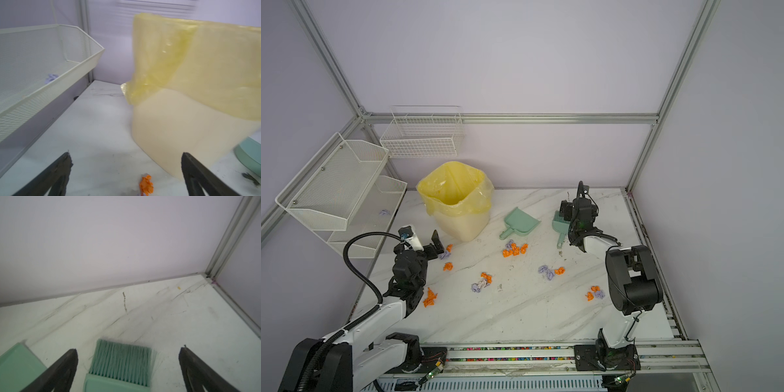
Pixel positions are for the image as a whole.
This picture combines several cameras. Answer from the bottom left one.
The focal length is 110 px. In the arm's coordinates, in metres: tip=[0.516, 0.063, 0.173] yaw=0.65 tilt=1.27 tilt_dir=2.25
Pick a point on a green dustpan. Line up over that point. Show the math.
Green dustpan: at (9, 367)
Where the gripper would land: (133, 384)
Gap right in the image: about -0.260 m
Gap up in the image: about 0.030 m
Image right, in the arm's axes = (cos(yaw), sin(yaw)) = (cos(0.65), sin(0.65)) = (0.796, 0.605)
Image up, in the arm's axes = (-sin(yaw), cos(yaw)) = (-0.605, 0.796)
Move = gap right * image right + gap up * image up = -0.260 * (0.796, 0.605) + 0.030 * (-0.605, 0.796) = (-0.225, -0.133) m
New position = tip + move = (0.516, 0.063) + (-0.225, -0.133) = (0.291, -0.070) m
Distance to move = sqrt((-0.225)^2 + (-0.133)^2) = 0.261 m
Already lined up (within 0.02 m)? 0.261 >= 0.02, so no
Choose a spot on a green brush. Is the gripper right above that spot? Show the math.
Green brush: at (121, 362)
Where the gripper would land: (133, 384)
Gap right in the image: about -0.023 m
Gap up in the image: about 0.034 m
Image right, in the arm's axes = (cos(yaw), sin(yaw)) = (cos(0.65), sin(0.65)) = (0.796, 0.605)
Image up, in the arm's axes = (-sin(yaw), cos(yaw)) = (-0.605, 0.796)
Move = gap right * image right + gap up * image up = -0.023 * (0.796, 0.605) + 0.034 * (-0.605, 0.796) = (-0.039, 0.013) m
New position = tip + move = (0.516, 0.063) + (-0.039, 0.013) = (0.477, 0.076) m
Distance to move = sqrt((-0.039)^2 + 0.013^2) = 0.041 m
Lined up (within 0.02 m)? 0.041 >= 0.02, so no
